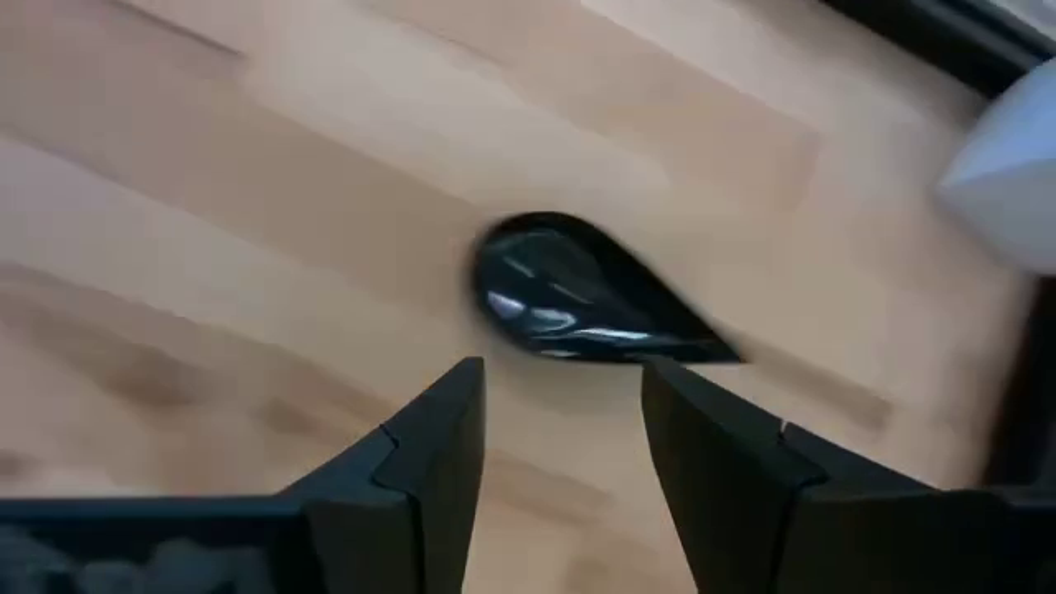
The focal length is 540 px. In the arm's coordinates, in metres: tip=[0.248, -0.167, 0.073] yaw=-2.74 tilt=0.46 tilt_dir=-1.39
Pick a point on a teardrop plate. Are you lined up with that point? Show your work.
Teardrop plate: at (576, 309)
Where the gripper would land: (530, 365)
Error right in the image ≈ 0.014 m
Error up in the image ≈ 0.019 m
Image right, in the arm's axes = (cos(yaw), sin(yaw)) = (cos(-2.74), sin(-2.74)) = (-0.920, -0.391)
Image up, in the arm's axes = (-sin(yaw), cos(yaw)) = (0.391, -0.920)
Move = error right × image right + error up × image up = 0.014 × (-0.920, -0.391) + 0.019 × (0.391, -0.920) = (-0.005, -0.023) m
Target = tip + move = (0.248, -0.167) + (-0.005, -0.023) = (0.243, -0.190) m
Distance to move = √((-0.005)² + (-0.023)²) = 0.024 m
Lined up (within 0.02 m)? 0.024 ≥ 0.02, so no
